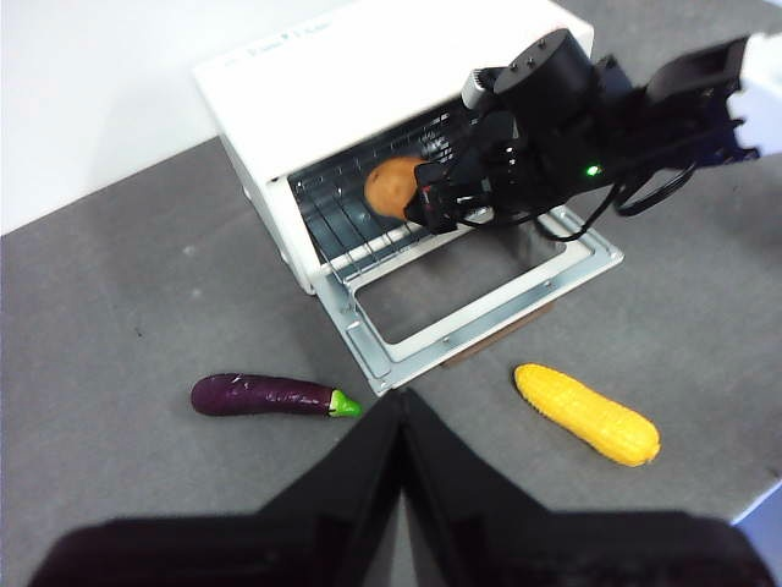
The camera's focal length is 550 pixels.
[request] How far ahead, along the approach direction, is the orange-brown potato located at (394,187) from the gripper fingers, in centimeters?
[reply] That'd be 43.0 cm.
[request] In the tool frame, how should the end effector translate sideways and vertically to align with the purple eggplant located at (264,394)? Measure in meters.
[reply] To line the gripper up with the purple eggplant located at (264,394) in its own frame, it should move 0.133 m left and 0.209 m down.
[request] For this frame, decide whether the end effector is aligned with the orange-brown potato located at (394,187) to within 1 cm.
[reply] no
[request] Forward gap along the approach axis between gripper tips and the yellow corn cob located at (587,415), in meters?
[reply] The yellow corn cob located at (587,415) is 0.314 m ahead.
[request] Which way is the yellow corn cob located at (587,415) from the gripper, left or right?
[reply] Right!
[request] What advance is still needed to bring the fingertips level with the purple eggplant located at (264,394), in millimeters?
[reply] Something like 367 mm.
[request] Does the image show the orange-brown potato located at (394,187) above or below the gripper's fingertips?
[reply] The orange-brown potato located at (394,187) appears above the gripper's fingertips in the image.
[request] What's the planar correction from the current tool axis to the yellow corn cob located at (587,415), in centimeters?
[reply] The sideways and vertical offset from the gripper's axis to the yellow corn cob located at (587,415) is 16.2 cm right and 19.8 cm down.
